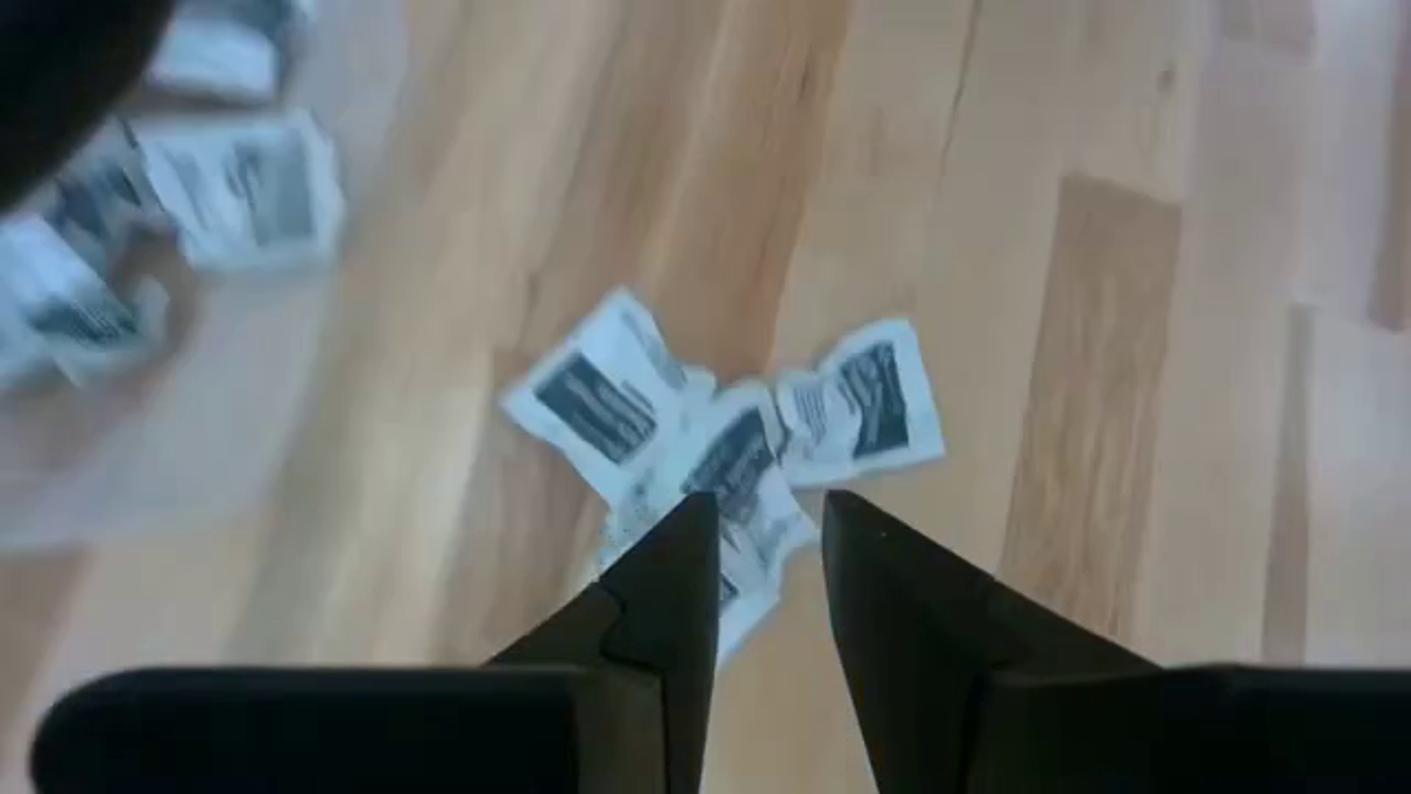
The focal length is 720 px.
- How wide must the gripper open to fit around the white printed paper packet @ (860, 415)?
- 0.049 m
